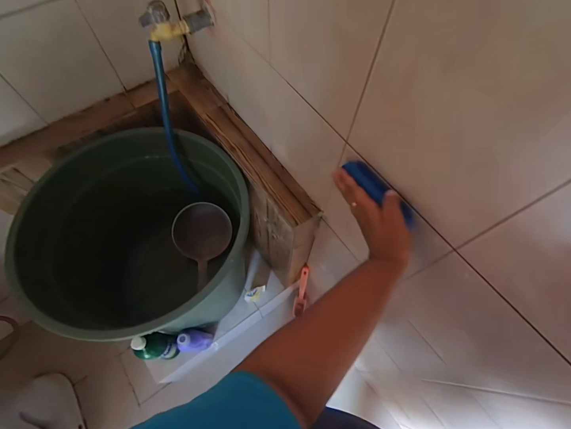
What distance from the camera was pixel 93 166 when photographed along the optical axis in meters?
0.79

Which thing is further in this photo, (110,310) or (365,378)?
(365,378)

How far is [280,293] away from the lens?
107.3 centimetres

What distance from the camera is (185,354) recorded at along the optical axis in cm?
96.2

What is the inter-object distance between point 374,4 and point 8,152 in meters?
0.80

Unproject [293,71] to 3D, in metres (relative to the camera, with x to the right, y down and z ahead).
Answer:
(0.012, -0.217, 0.435)

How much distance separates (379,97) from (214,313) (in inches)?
31.51

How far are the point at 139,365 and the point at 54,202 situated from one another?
803mm

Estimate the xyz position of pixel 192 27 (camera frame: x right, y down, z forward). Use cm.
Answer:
(-18.3, -36.8, 56.0)

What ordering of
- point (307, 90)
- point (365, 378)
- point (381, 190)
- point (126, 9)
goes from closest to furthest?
1. point (381, 190)
2. point (307, 90)
3. point (126, 9)
4. point (365, 378)

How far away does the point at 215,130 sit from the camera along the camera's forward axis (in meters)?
0.72

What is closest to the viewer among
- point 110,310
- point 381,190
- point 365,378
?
point 381,190

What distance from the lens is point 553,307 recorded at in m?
0.28

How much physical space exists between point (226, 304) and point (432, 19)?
893 mm

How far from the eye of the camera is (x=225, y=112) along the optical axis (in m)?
0.75

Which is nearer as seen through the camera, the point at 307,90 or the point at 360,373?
the point at 307,90

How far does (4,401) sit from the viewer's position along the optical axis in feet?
3.04

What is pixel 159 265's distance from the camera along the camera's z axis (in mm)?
1088

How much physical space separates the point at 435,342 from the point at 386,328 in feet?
0.41

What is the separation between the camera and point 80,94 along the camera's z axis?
671 millimetres

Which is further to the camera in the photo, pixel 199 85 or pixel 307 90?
pixel 199 85

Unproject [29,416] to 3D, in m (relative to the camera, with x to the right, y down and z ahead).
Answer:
(-0.906, 0.713, 1.008)

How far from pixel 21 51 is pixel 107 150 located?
1.248ft
